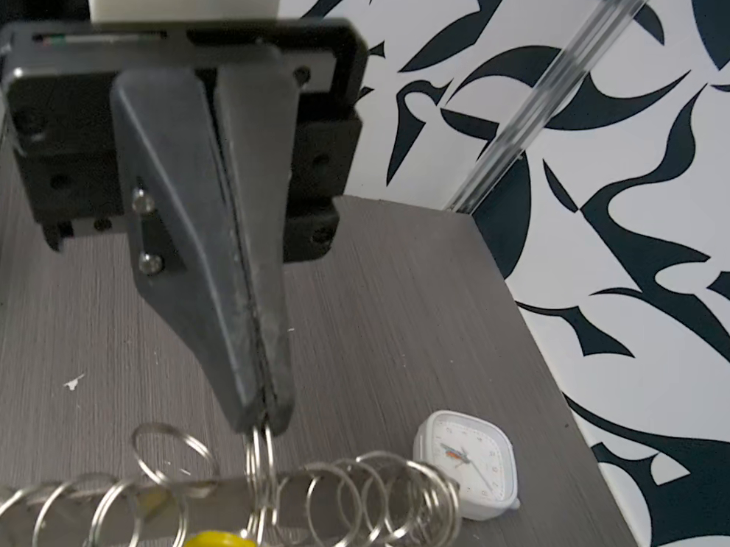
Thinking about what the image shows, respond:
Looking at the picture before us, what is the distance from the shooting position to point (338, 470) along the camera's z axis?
11.6cm

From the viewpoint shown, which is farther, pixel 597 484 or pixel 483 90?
pixel 483 90

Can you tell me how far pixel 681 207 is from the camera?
694mm

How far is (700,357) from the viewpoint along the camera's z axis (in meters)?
0.65

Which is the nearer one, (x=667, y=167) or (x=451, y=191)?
(x=667, y=167)

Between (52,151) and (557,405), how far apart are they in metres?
0.70

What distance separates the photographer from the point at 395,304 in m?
0.68

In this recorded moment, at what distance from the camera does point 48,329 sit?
0.41 metres

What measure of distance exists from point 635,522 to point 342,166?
66.2 cm

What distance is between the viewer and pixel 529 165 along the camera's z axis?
883 millimetres

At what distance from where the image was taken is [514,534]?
1.764 feet

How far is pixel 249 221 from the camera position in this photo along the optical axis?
0.11 metres

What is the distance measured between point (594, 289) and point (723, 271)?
0.448 ft

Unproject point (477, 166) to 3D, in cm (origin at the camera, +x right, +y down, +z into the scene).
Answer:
(17.2, -16.0, 92.8)

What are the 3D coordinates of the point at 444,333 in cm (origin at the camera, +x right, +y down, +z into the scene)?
(9.5, 7.8, 69.0)

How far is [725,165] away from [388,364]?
40.7cm

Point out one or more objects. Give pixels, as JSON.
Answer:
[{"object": "ring", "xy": [264, 459]}]

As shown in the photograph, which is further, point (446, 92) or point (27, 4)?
point (446, 92)
